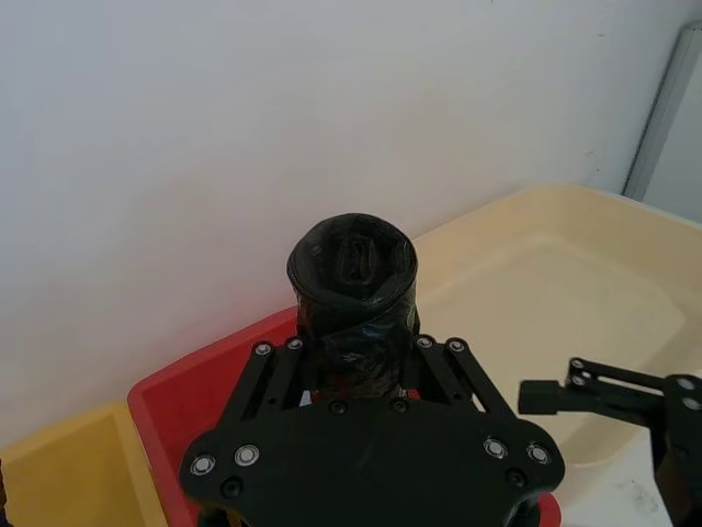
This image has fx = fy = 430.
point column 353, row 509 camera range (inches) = 4
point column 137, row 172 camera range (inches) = 12
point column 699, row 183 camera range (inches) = 27
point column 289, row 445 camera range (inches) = 4
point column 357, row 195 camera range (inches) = 17
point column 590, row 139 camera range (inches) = 25
